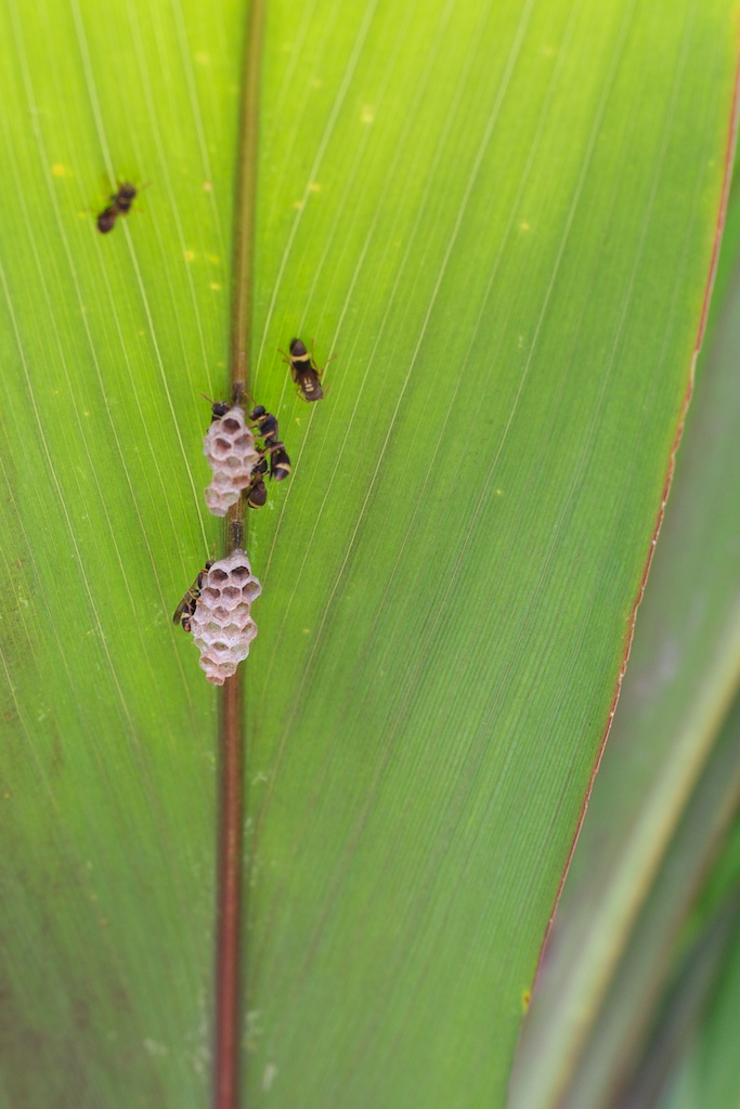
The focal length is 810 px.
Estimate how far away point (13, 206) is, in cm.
9.7
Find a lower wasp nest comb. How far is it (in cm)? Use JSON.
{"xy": [225, 615], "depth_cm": 10.4}
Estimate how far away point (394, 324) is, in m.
0.104
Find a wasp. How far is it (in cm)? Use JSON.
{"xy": [271, 444], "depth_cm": 10.4}
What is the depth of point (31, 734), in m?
0.121
